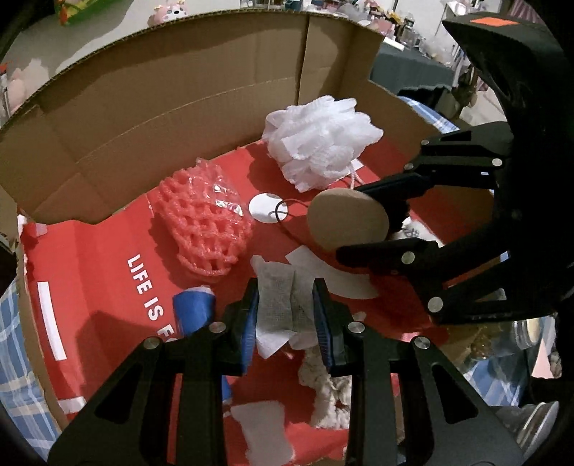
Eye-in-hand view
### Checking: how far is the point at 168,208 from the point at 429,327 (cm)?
20.6

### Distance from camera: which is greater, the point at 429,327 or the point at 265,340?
point at 429,327

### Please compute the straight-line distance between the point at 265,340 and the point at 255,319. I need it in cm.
1.3

